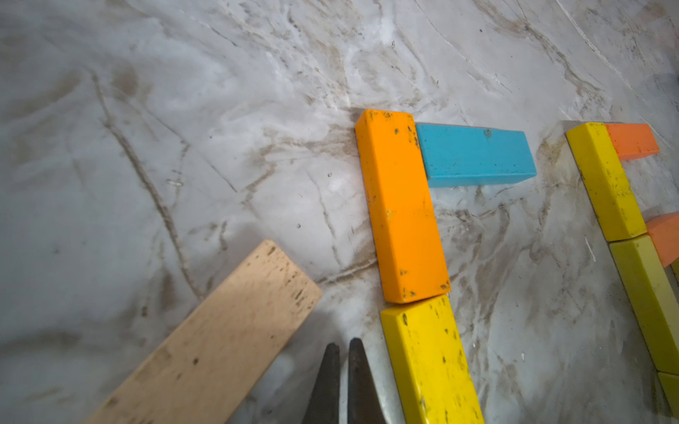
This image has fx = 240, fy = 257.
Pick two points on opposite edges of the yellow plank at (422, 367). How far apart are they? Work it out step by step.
Real size ≈ 3.2 cm
Edge pixels: (395, 375), (465, 357)
Apparent size = sqrt((465 - 395)^2 + (375 - 357)^2) = 72 px
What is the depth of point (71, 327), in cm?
7.4
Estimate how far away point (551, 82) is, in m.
0.22
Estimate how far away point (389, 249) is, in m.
0.11
